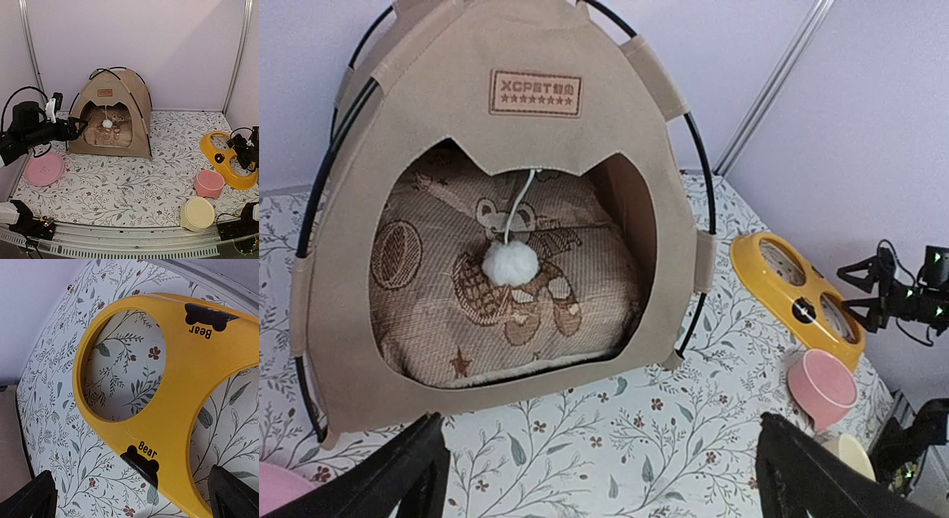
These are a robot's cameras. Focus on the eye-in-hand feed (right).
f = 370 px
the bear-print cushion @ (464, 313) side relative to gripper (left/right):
left
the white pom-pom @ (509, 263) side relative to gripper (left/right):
left
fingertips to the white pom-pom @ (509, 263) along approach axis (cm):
20.2
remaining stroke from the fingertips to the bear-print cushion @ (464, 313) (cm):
17.1
